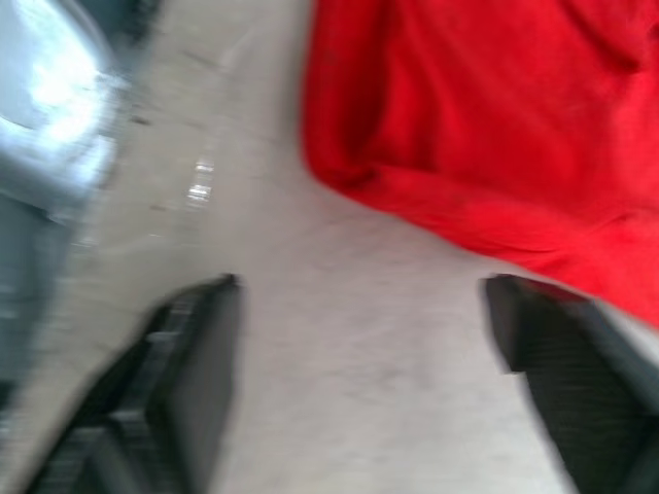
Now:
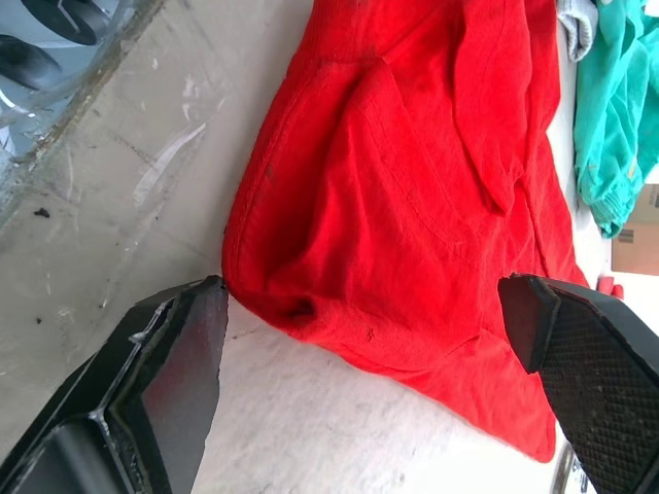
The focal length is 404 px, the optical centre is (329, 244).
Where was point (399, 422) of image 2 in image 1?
hidden
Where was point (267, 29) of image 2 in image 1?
out of view
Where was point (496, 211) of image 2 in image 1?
[626, 68]
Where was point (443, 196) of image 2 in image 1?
[542, 58]
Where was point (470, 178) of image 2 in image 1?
[580, 36]
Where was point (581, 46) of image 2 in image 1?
out of view
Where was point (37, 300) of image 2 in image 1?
[157, 194]
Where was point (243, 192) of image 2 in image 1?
[307, 82]
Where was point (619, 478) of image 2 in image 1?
on the gripper
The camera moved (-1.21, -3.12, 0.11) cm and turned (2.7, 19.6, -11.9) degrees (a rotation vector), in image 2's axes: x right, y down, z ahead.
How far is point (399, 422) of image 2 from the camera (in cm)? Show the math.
Match in image 1: hidden, so can't triangulate
Estimated depth ≈ 19.0 cm
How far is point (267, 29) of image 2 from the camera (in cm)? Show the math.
Match in image 1: out of view, so can't triangulate
Estimated depth ≈ 11.0 cm
